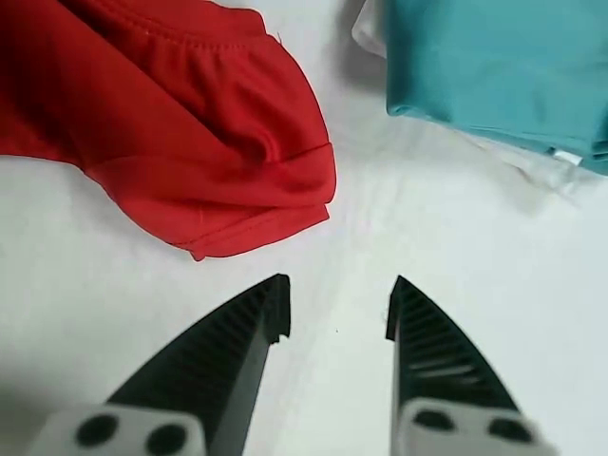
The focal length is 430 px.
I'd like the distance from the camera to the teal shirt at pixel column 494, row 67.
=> about 17.9 cm
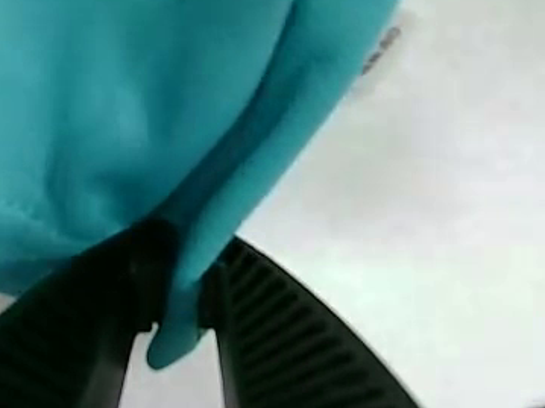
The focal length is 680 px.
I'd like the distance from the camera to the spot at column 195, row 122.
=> about 12.5 cm
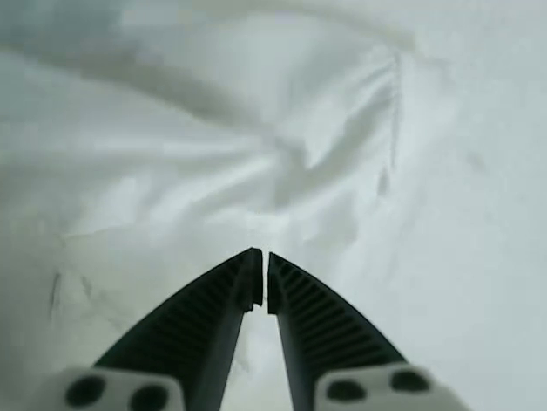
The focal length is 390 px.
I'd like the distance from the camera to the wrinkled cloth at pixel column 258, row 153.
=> about 18.5 cm
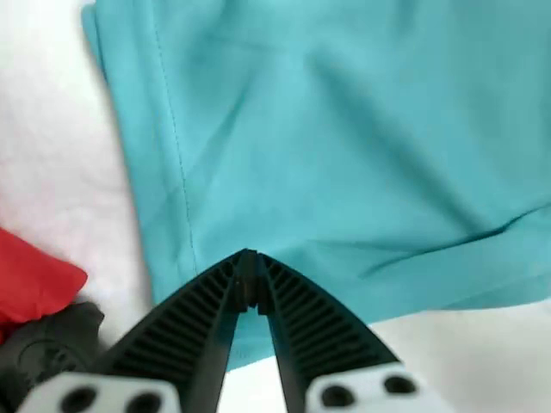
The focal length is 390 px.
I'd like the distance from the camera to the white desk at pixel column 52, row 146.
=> about 15.8 cm
